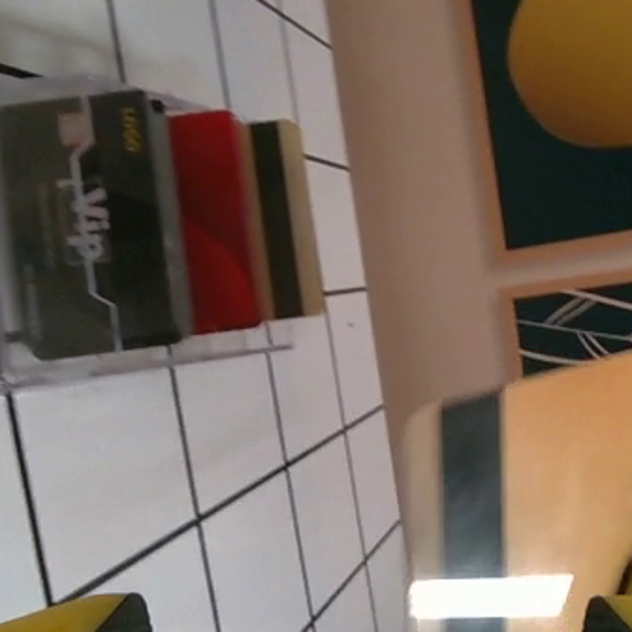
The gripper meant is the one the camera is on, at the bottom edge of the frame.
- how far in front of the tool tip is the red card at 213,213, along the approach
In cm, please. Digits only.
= 22.1
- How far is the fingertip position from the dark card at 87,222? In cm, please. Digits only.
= 20.7
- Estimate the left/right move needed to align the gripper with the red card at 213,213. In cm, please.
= left by 5.9
